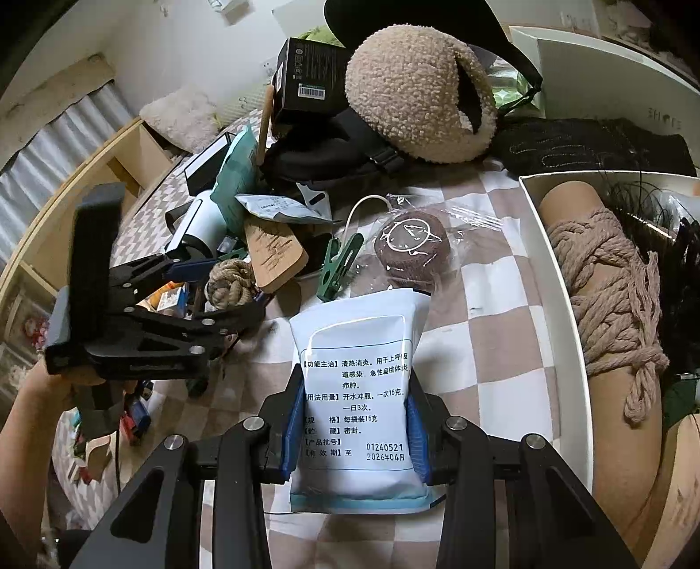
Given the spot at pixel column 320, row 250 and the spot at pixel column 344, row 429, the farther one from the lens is the spot at pixel column 320, row 250.
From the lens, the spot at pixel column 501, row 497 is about 8 cm away.
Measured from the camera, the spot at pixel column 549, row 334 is 12 cm away.
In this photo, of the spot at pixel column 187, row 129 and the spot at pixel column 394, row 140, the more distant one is the spot at pixel column 187, row 129.
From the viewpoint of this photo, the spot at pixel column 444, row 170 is 24 cm away.
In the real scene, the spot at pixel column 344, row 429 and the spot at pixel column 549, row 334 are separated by 12 cm, point to point.
